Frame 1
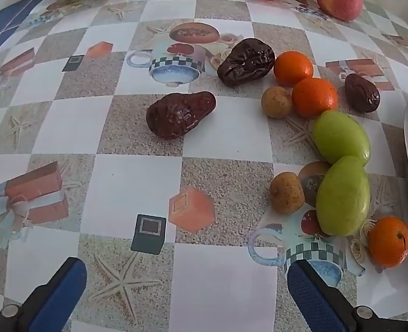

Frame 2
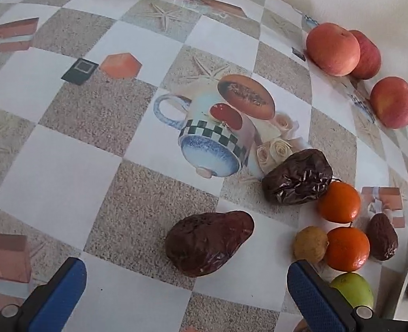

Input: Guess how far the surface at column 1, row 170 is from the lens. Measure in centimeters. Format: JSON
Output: {"result_cm": 11.5}
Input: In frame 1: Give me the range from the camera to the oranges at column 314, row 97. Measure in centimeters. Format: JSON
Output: {"result_cm": 17.1}
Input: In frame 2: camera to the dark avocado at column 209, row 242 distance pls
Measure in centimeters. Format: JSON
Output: {"result_cm": 11.1}
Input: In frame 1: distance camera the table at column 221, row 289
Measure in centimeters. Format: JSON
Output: {"result_cm": 13.7}
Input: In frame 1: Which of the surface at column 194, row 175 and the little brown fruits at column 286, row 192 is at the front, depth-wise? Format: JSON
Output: {"result": "little brown fruits at column 286, row 192"}
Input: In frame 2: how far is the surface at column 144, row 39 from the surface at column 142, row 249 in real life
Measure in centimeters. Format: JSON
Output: {"result_cm": 17.2}
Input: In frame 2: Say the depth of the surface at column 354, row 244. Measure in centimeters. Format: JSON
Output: {"result_cm": 14.3}
